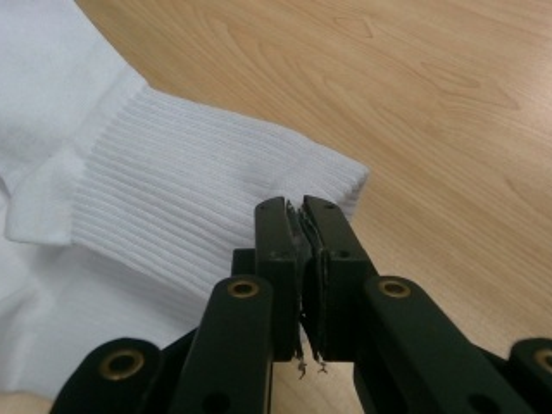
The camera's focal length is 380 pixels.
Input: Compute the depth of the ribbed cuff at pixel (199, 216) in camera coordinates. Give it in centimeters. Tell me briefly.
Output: The ribbed cuff at pixel (199, 216) sits about 13.0cm away.
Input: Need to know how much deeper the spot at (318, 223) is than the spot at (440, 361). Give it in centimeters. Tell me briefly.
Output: I'd say 3.8cm.
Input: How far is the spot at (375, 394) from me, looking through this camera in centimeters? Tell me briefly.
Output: Close to 6.9cm.
